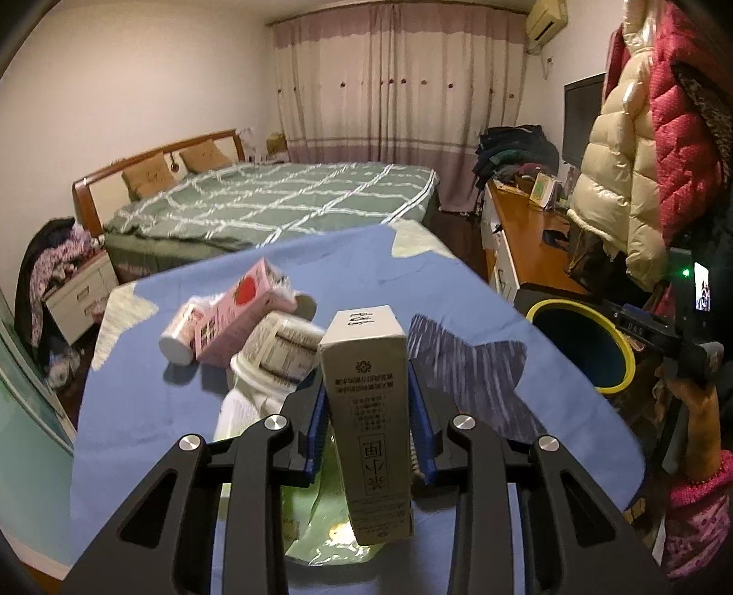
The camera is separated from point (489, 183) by 1.97m.
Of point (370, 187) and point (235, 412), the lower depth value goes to point (235, 412).
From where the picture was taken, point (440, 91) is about 2.35m away.
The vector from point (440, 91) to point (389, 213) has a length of 2.24m.
